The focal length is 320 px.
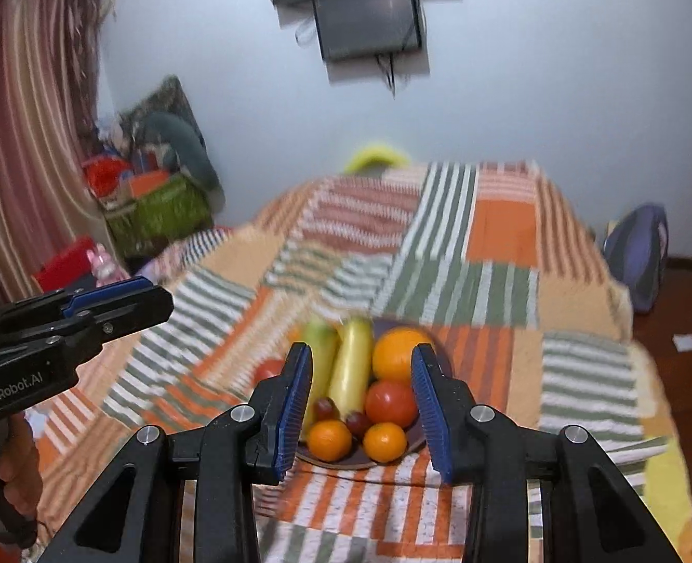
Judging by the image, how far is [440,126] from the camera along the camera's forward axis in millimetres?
1151

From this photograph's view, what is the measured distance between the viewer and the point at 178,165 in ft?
4.687

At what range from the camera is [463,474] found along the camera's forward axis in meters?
0.063

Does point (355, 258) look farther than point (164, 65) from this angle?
No

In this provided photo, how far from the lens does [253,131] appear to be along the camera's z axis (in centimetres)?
138.7

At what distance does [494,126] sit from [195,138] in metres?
1.414

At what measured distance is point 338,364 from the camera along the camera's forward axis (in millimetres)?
293

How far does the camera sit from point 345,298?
17.81 inches

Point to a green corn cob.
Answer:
(319, 352)

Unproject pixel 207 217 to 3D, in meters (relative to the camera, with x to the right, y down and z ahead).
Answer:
(-0.804, -0.364, 1.707)

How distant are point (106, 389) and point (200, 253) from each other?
653 mm

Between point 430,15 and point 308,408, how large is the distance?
1327 mm

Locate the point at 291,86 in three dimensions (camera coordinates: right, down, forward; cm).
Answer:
(-24.7, -85.6, 121.2)

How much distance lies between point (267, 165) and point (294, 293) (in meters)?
1.199

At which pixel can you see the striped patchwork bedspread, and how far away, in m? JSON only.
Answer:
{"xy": [472, 263], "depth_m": 0.447}

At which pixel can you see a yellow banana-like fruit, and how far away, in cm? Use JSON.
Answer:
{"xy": [351, 367], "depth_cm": 28.9}

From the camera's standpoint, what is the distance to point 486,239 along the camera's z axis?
0.475 m

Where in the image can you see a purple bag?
[638, 248]

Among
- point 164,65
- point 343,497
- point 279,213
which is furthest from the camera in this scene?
point 164,65

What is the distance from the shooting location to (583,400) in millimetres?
241

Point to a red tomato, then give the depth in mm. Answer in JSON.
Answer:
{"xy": [392, 401], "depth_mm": 260}

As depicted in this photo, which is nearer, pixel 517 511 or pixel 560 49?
pixel 517 511
